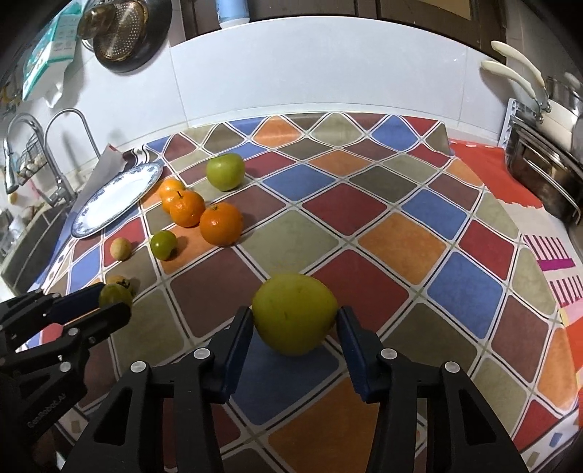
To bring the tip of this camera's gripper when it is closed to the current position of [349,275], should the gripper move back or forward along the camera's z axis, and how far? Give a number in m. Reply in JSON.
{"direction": "forward", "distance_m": 0.044}

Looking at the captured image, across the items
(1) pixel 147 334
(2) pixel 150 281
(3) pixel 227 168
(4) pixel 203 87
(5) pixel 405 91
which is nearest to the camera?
(1) pixel 147 334

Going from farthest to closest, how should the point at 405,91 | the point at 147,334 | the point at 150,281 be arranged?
the point at 405,91
the point at 150,281
the point at 147,334

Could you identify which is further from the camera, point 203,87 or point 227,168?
point 203,87

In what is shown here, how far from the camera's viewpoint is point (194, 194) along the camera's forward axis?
0.714ft

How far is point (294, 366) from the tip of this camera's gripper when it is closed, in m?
0.037

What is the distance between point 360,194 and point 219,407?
245 millimetres

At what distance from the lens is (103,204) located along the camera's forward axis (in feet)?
1.014

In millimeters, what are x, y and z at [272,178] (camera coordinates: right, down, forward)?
(-29, -94, 282)

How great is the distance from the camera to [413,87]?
0.299 metres

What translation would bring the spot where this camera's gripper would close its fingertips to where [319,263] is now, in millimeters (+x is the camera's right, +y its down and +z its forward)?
(19, -25, 54)

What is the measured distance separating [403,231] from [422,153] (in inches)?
8.77

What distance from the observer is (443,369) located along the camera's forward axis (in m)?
0.063

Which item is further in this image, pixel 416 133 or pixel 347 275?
pixel 416 133

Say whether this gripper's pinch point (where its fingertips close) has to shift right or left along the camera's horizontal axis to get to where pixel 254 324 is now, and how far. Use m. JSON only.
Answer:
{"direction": "left", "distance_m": 0.024}

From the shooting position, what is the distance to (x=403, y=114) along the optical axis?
33.7 centimetres

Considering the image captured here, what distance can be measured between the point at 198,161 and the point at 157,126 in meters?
0.195

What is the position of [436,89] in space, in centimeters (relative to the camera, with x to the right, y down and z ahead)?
(27.7, -31.6, 28.8)

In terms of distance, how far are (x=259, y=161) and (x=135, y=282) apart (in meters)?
0.245

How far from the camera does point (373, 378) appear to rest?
0.221 ft

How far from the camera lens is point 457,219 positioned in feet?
0.676

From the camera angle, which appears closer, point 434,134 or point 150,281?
point 150,281

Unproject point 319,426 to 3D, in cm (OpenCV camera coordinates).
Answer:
(1.5, 10.3, 10.1)

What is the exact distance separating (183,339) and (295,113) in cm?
39.4

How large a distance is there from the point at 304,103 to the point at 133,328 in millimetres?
436

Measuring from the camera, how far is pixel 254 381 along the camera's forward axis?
0.124 meters

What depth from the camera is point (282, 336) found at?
0.357 ft
